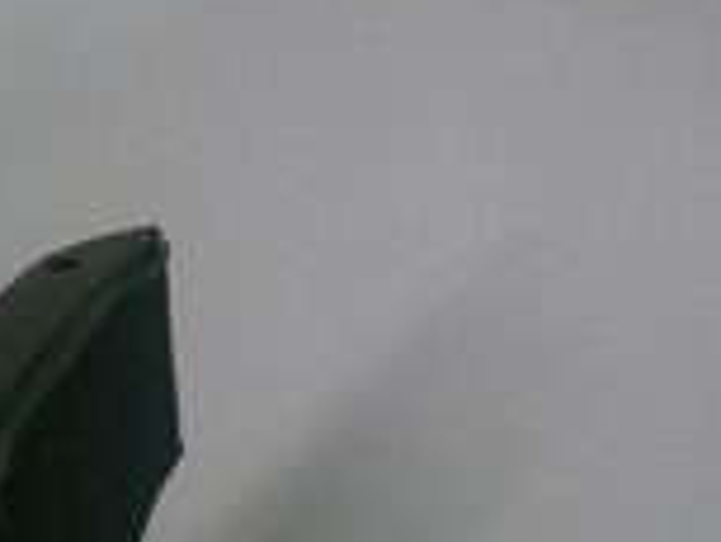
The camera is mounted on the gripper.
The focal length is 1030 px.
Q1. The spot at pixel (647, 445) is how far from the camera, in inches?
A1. ~6.4 inches

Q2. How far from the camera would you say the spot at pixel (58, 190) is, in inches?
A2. ~6.6 inches

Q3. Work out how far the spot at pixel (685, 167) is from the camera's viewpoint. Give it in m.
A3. ~0.192 metres

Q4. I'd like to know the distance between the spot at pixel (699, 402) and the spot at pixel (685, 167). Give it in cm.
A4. ~4.9 centimetres

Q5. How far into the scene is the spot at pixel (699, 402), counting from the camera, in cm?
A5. ~16.7 centimetres

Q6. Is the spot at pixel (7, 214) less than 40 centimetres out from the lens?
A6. yes

